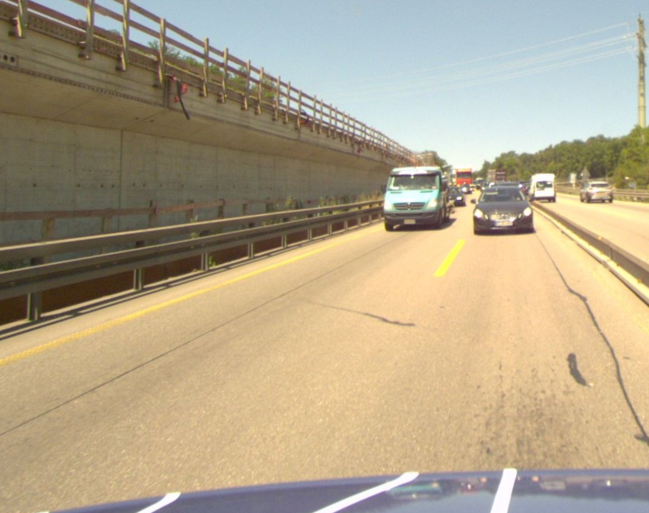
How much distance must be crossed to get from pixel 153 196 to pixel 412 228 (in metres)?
8.61

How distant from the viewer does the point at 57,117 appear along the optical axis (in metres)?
13.9

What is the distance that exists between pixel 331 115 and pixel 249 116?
31.1ft

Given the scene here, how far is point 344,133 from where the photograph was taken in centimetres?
3202

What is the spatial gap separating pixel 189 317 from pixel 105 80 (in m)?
7.53

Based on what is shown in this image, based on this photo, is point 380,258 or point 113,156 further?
point 113,156

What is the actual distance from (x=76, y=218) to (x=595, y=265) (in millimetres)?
9795

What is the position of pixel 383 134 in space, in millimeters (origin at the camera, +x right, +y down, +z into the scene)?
(4629, -9098, 42428)

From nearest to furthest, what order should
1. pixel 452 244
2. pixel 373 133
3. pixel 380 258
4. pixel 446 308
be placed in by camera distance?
pixel 446 308
pixel 380 258
pixel 452 244
pixel 373 133

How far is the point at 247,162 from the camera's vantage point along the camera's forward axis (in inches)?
915

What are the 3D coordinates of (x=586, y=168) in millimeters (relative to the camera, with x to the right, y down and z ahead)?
(28314, -9279, 55840)

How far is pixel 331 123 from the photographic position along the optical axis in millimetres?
29414

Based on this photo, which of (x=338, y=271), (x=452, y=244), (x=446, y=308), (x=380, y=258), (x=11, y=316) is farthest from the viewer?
(x=452, y=244)

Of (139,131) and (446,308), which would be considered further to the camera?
(139,131)

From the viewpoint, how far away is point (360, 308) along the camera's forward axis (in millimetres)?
8123

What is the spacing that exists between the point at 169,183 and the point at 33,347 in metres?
11.2

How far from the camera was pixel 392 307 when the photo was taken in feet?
26.3

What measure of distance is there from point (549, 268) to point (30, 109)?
415 inches

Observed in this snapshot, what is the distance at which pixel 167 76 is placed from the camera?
15.9 metres

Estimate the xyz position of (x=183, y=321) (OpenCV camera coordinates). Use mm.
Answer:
(-1627, 803, 8471)

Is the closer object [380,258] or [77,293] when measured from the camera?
[77,293]

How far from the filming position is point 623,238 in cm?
1407

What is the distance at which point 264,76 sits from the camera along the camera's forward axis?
21.3m
